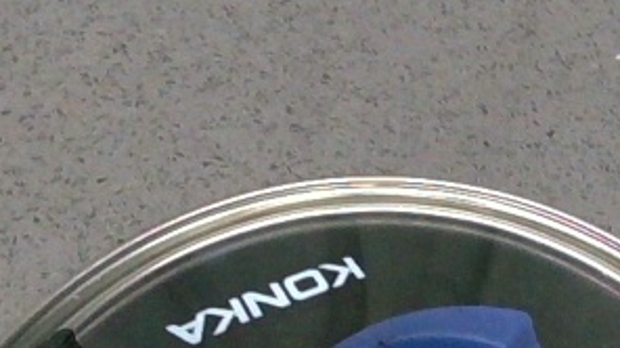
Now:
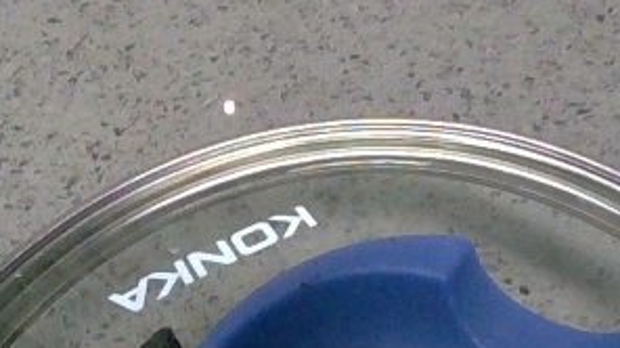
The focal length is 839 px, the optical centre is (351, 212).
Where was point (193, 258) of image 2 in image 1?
moved
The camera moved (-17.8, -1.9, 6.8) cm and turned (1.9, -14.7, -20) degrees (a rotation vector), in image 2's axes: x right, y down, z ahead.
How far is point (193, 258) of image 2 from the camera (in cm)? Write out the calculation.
Same point in image 1: it moved, so can't triangulate
Estimated depth ≈ 17.0 cm
